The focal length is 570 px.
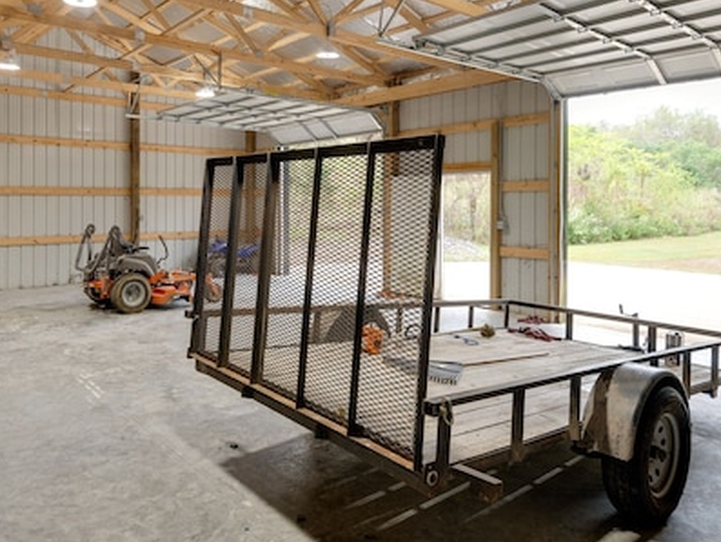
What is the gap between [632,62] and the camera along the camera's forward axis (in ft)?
26.1

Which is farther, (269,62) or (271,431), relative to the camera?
(269,62)

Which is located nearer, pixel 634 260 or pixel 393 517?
pixel 393 517

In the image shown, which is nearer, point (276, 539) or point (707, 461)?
point (276, 539)

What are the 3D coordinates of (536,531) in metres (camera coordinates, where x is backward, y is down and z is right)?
(-3.32, 1.41, 0.93)

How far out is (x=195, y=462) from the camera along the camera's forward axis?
390cm

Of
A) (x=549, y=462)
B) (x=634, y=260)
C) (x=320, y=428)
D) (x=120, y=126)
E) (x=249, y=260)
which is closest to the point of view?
(x=320, y=428)

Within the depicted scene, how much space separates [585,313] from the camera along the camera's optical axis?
5.35 meters

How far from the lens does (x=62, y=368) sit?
6.01 meters

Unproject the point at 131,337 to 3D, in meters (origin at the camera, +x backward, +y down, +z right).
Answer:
(-7.61, 0.92, -3.17)

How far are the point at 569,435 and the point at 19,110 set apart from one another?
1265 cm

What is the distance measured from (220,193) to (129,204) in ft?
34.2

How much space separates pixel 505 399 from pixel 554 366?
0.64 meters

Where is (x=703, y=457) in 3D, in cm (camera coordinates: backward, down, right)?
(-453, 132, 241)

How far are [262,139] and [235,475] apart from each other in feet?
42.9

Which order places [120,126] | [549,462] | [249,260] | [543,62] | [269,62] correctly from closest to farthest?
[249,260] → [549,462] → [543,62] → [269,62] → [120,126]

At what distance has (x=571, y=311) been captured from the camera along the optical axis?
5575 mm

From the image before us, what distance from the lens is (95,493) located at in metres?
3.39

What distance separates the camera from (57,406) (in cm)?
485

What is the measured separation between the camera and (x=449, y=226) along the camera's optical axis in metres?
13.6

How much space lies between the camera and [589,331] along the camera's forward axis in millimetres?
9280

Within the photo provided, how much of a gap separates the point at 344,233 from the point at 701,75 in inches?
267

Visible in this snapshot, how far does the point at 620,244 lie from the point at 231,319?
22222 millimetres
